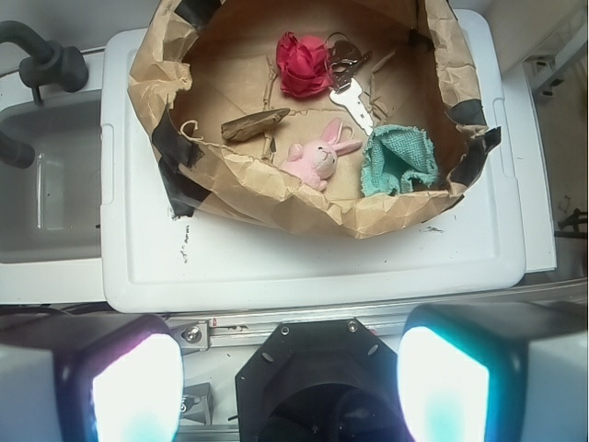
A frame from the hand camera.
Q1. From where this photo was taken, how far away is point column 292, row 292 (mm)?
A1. 284 millimeters

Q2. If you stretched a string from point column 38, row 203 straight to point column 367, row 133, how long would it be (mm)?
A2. 342 millimeters

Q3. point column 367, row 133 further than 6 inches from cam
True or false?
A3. true

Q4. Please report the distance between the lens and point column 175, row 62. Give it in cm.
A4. 21.2 centimeters

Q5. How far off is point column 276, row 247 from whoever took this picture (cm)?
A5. 28.7 centimeters

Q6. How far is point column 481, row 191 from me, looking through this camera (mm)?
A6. 289 millimeters

